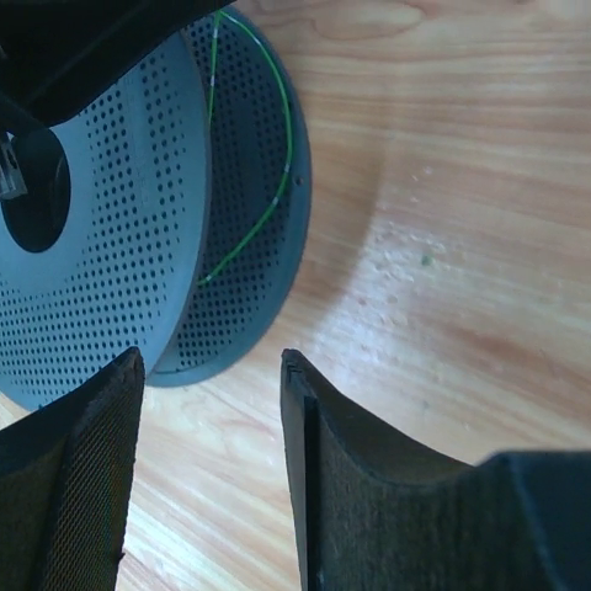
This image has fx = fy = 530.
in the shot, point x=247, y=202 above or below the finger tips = above
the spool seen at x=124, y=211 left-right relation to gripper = left
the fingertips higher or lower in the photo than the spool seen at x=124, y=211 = lower
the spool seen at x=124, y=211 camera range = 18.9cm
